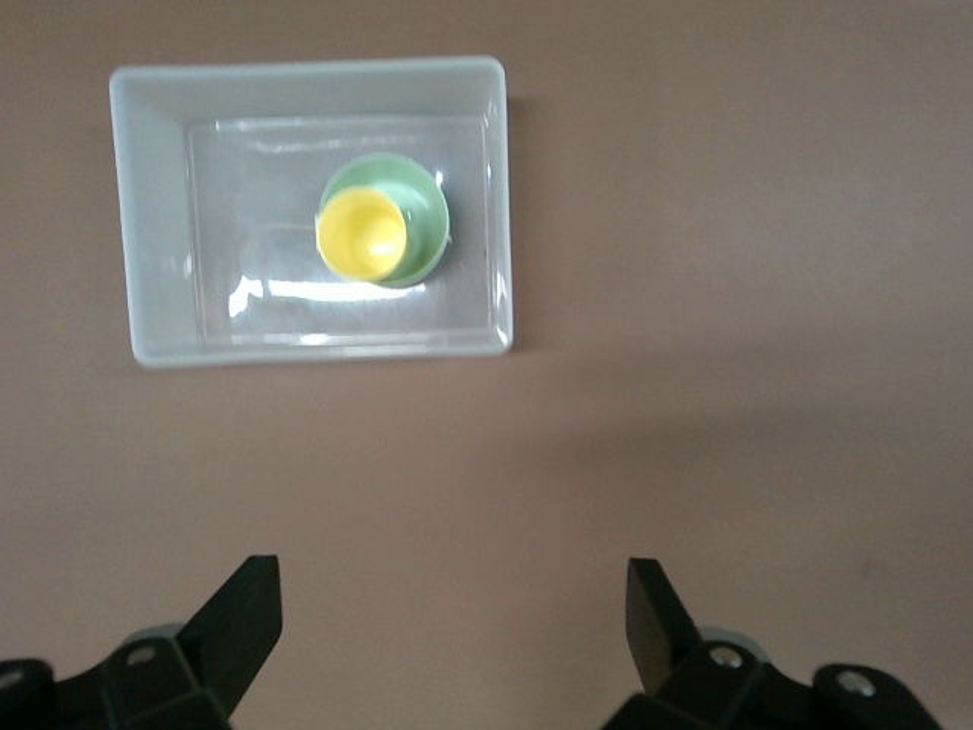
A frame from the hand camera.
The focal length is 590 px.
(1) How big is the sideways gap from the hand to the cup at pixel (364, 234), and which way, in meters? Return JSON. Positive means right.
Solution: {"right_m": -0.099}
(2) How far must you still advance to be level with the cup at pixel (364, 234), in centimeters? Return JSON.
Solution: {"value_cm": 35.4}
